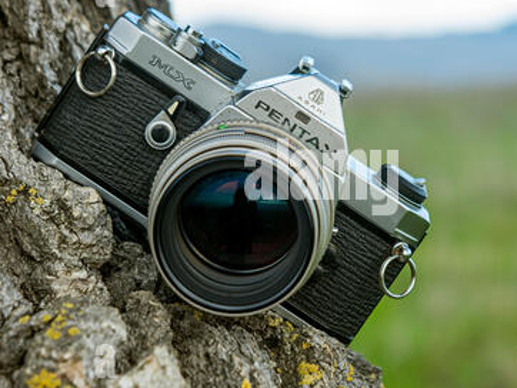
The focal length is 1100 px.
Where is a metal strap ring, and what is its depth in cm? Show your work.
Pixel: (402, 257)
Endpoints: (394, 298), (403, 243)
Span in pixels = √((403 - 394)² + (298 - 243)²) = 56 px
Real span ≈ 2.0 cm
Distance from the camera = focal length · real span / span in pixels = 1100 · 2.0 / 56 = 39.3 cm
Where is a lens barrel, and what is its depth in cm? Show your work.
Pixel: (239, 217)
Endpoints: (204, 310), (273, 126)
Span in pixels = √((273 - 204)² + (310 - 126)²) = 197 px
Real span ≈ 6.2 cm
Distance from the camera = focal length · real span / span in pixels = 1100 · 6.2 / 197 = 34.6 cm
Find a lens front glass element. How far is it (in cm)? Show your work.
Pixel: (236, 223)
Endpoints: (180, 200), (292, 246)
Span in pixels = √((292 - 180)² + (246 - 200)²) = 121 px
Real span ≈ 3.9 cm
Distance from the camera = focal length · real span / span in pixels = 1100 · 3.9 / 121 = 35.5 cm
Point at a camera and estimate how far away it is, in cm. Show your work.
Pixel: (233, 177)
Endpoints: (76, 72), (407, 291)
Span in pixels = √((407 - 76)² + (291 - 72)²) = 397 px
Real span ≈ 13.5 cm
Distance from the camera = focal length · real span / span in pixels = 1100 · 13.5 / 397 = 37.4 cm
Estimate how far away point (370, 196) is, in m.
0.379
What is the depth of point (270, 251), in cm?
35.5
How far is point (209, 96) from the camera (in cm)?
37.7
